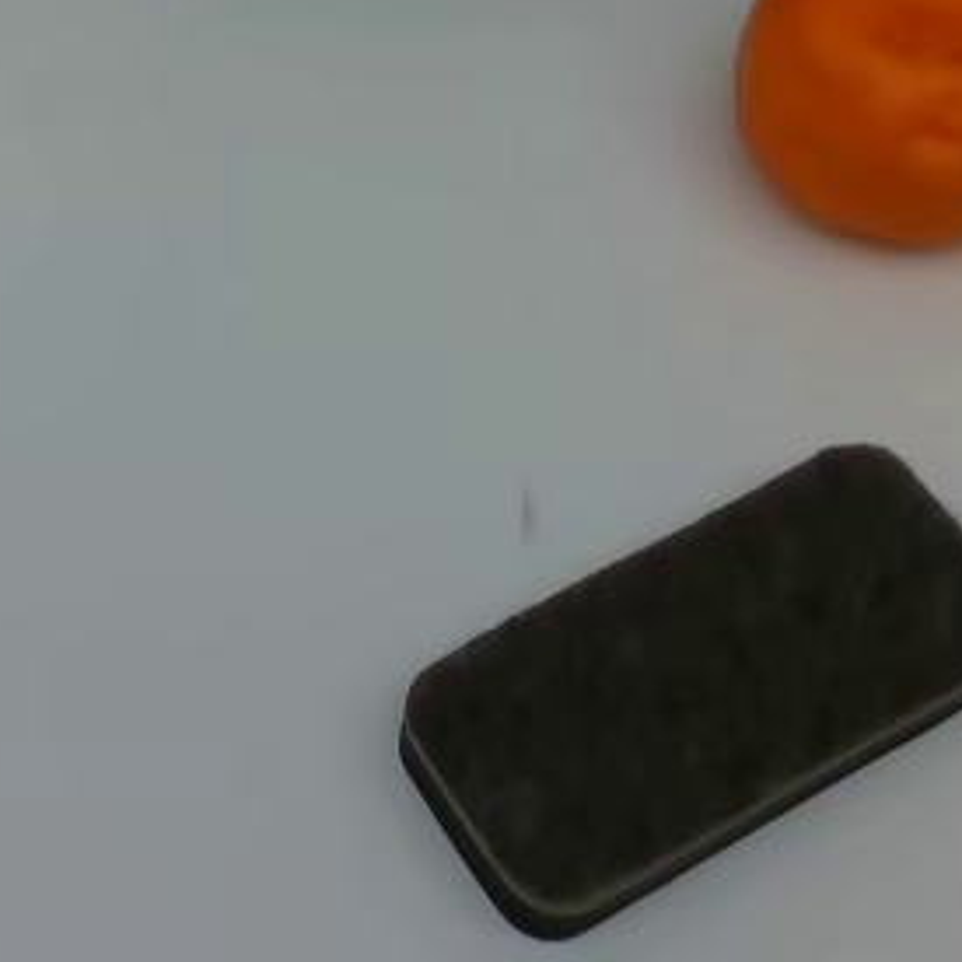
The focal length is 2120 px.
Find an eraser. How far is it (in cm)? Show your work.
Pixel: (715, 687)
Edges: (636, 554), (787, 810)
Span in the image = √((787 − 636)² + (810 − 554)²) = 297 px
True span ≈ 5.2 cm
Distance from the camera = focal length × true span ÷ span in the image = 2120 × 5.2 ÷ 297 = 37.1 cm
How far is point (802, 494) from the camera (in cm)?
40.0
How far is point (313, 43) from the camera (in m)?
0.485
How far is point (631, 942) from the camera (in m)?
0.368
